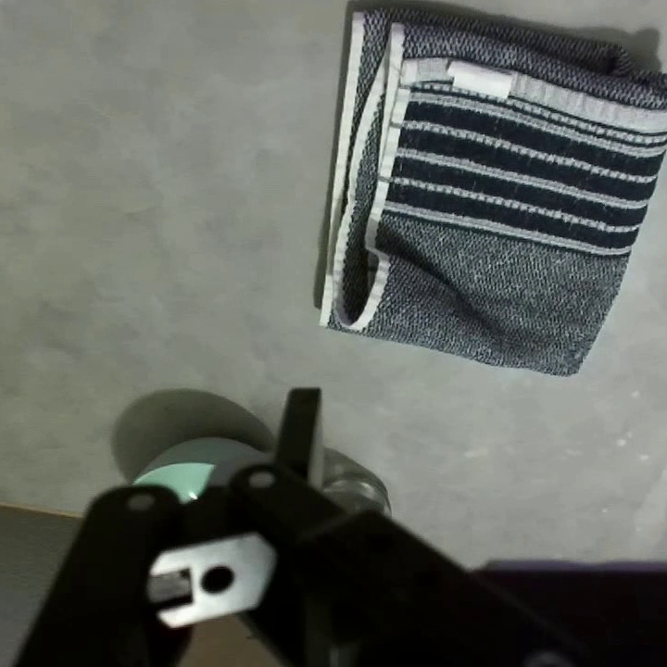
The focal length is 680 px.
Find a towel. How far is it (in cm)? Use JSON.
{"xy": [509, 121], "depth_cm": 43.5}
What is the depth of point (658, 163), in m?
0.434
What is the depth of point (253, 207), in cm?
51.3
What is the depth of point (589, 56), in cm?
43.7
